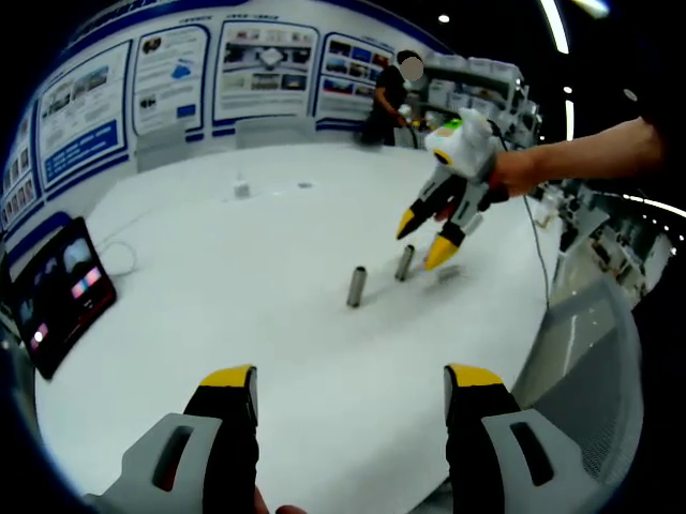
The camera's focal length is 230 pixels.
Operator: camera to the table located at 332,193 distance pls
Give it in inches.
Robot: Approximately 21.3 inches
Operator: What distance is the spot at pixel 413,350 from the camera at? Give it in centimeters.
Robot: Approximately 23.4 centimeters
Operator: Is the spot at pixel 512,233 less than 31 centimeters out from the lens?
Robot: No
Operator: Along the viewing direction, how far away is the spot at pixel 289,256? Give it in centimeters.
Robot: Approximately 33.3 centimeters
